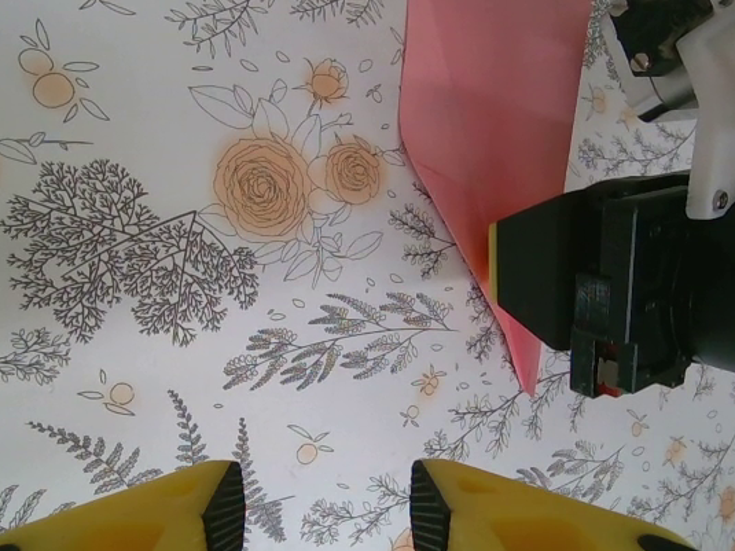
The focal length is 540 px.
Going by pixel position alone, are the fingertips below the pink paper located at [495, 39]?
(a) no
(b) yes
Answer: (b) yes
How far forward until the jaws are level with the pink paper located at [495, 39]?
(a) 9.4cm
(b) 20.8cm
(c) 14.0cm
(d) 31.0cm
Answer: (b) 20.8cm
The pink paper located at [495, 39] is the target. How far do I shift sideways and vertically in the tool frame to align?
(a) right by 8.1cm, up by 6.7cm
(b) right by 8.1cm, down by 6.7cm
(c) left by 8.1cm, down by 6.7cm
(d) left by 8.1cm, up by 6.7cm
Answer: (a) right by 8.1cm, up by 6.7cm
